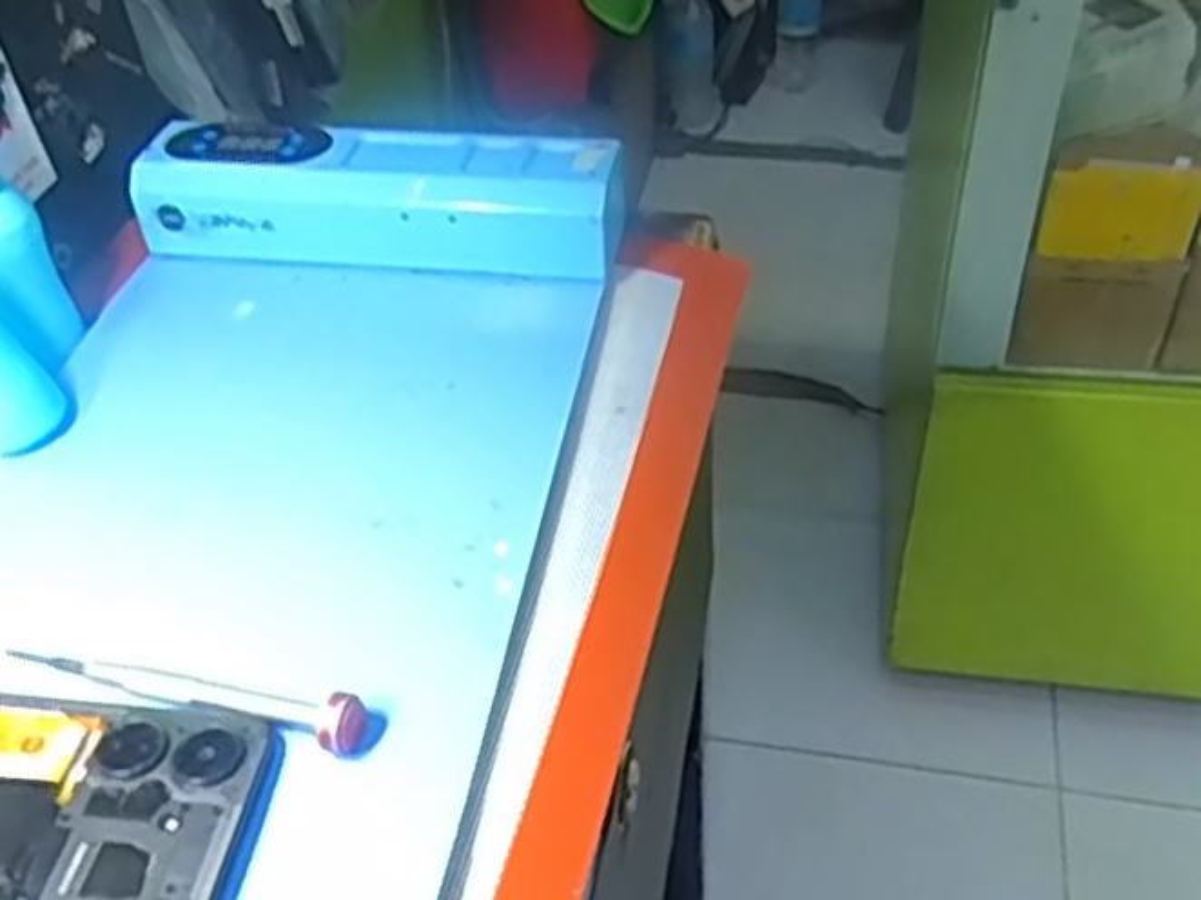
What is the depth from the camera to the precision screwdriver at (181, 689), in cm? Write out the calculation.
Opposite edges: (9, 657), (365, 704)
True size across the view ≈ 11.0 cm
Size in pixels = √((365 - 9)² + (704 - 657)²) = 359 px
Focal length ≈ 1220 px
Depth = focal length × true size / size in pixels = 1220 × 11.0 / 359 = 37.4 cm
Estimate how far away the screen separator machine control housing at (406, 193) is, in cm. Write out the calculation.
Opposite edges: (128, 181), (624, 215)
True size across the view ≈ 21.7 cm
Size in pixels = √((624 - 128)² + (215 - 181)²) = 497 px
Depth = focal length × true size / size in pixels = 1220 × 21.7 / 497 = 53.3 cm
